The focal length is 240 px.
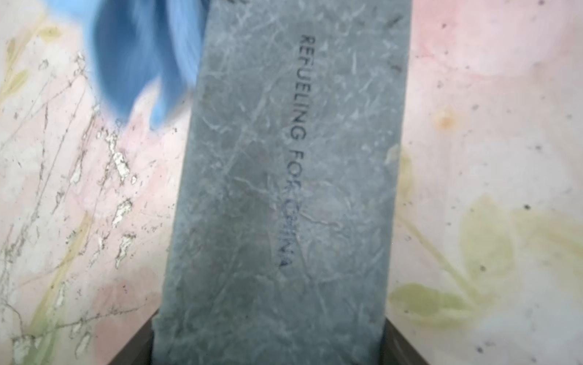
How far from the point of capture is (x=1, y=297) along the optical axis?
0.144 m

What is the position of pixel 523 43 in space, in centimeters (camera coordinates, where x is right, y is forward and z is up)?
(8.8, 10.4, 5.0)

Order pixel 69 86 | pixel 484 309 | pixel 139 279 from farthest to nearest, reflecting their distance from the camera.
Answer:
pixel 69 86 → pixel 139 279 → pixel 484 309

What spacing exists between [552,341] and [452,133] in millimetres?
73

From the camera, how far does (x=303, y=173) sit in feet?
0.241

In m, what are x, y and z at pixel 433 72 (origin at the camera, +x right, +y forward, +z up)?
(0.058, 0.109, 0.043)

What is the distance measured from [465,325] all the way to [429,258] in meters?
0.024

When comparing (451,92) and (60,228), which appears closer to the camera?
(451,92)

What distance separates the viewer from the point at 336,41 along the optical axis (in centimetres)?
7.9

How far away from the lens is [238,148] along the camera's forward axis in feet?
0.235

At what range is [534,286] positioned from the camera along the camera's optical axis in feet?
0.314

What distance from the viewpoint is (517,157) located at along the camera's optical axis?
0.101 meters

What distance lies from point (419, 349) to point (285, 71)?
0.351 feet

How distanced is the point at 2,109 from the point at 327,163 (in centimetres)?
25.2

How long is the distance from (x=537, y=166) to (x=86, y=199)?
0.218 metres

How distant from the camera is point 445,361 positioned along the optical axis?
9.8cm

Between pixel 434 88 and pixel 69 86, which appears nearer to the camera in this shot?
pixel 434 88

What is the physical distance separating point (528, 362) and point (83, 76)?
0.257 meters

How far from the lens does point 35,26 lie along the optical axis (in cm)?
16.4

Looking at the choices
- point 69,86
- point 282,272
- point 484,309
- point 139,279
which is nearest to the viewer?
point 282,272

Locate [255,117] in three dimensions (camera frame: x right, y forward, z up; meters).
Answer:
(-0.011, 0.073, 0.018)

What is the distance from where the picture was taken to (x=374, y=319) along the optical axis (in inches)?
2.79

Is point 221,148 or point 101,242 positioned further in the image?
point 101,242
